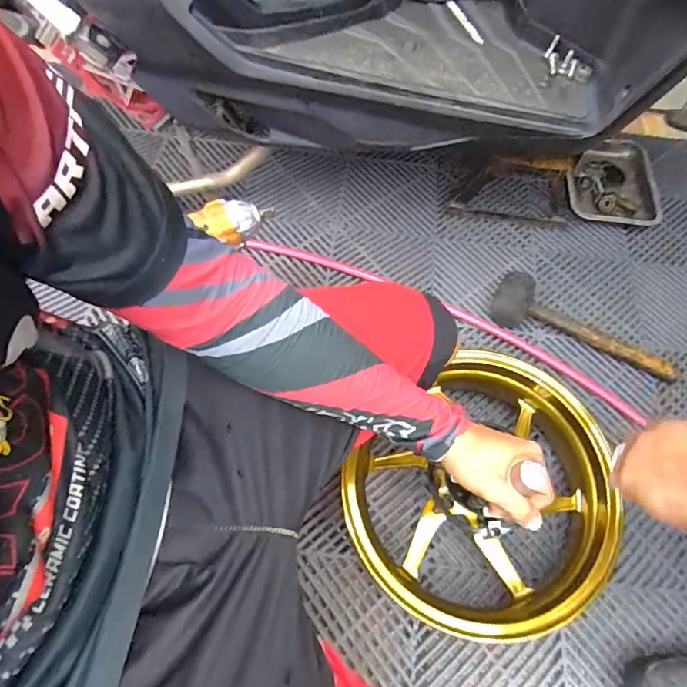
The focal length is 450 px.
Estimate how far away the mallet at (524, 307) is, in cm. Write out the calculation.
Opposite edges: (488, 307), (677, 371)
Physical span: about 34.7 cm
Span in pixels = sqrt((677 - 488)^2 + (371 - 307)^2) = 200 px
Distance = focal length * physical span / span in pixels = 450 * 34.7 / 200 = 78.1 cm
